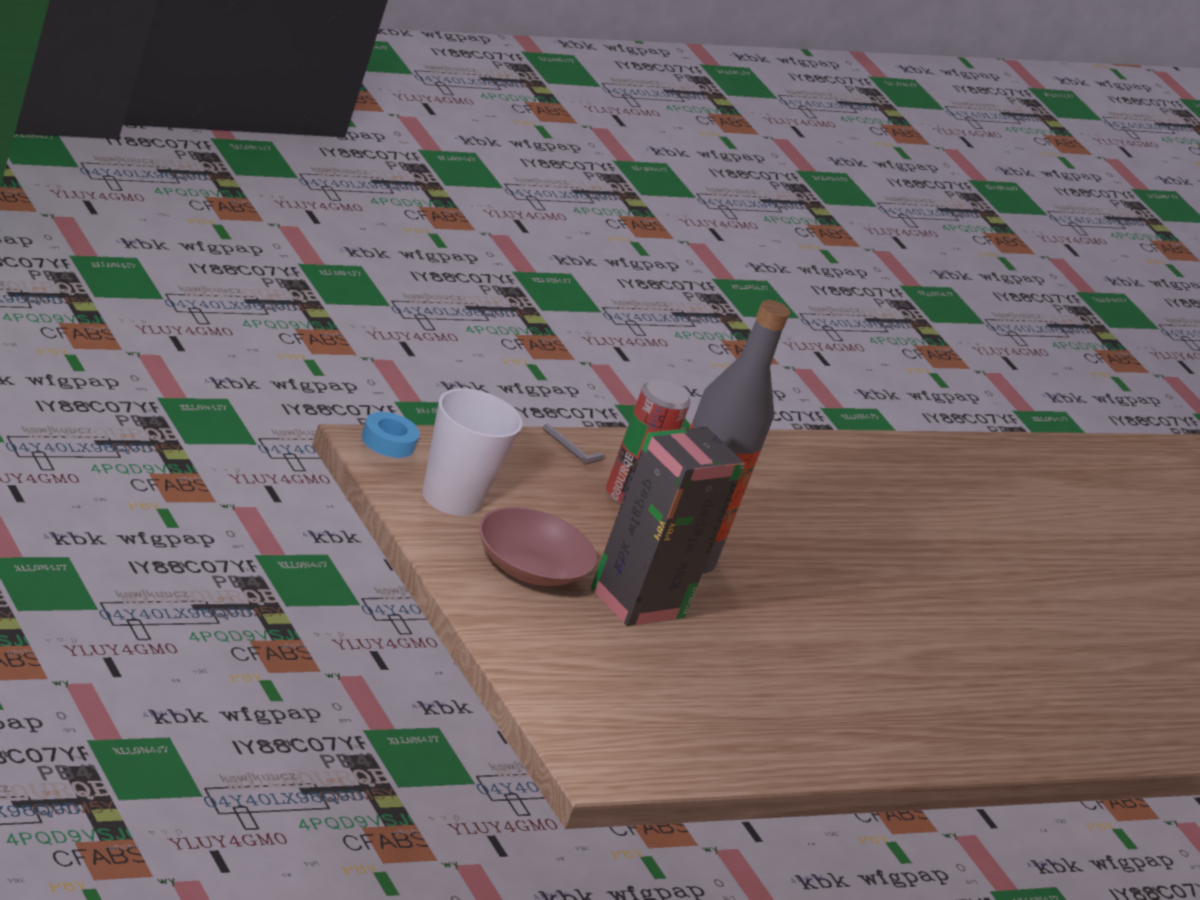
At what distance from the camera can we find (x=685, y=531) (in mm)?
3715

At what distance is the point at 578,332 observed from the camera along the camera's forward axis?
614.8cm

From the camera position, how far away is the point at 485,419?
12.629ft

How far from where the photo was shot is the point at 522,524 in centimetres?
382.2

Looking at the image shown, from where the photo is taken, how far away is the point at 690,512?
3702 millimetres

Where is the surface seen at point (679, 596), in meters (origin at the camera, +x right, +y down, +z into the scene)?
(0.080, 0.147, 3.771)

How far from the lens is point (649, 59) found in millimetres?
7178

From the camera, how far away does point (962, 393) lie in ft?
20.967

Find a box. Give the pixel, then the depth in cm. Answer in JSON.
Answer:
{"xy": [667, 525], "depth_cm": 369.3}

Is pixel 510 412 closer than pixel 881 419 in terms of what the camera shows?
Yes

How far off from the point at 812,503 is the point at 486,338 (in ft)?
6.593

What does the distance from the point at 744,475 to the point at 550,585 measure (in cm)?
23.9

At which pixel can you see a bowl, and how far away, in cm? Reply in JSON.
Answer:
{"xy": [536, 546], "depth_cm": 381.8}

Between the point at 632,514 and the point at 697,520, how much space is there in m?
0.066

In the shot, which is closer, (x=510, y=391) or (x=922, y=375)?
(x=510, y=391)

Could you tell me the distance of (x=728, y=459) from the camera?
12.147 ft

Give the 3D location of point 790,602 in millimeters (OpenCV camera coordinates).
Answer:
(197, 158, 3889)

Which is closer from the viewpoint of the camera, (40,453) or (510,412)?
(510,412)

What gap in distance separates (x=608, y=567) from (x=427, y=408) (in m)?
2.046
